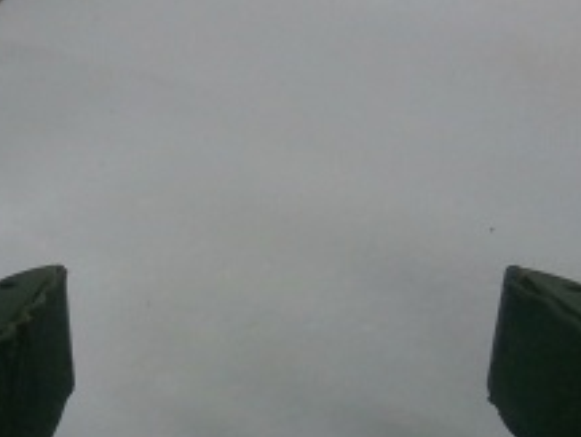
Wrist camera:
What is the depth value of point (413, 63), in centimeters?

20.1

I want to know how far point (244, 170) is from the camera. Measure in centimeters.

16.9

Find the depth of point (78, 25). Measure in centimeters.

21.4

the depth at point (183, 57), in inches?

8.0

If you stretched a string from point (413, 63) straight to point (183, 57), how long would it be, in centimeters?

7.7

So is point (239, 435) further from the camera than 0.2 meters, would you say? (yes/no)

no

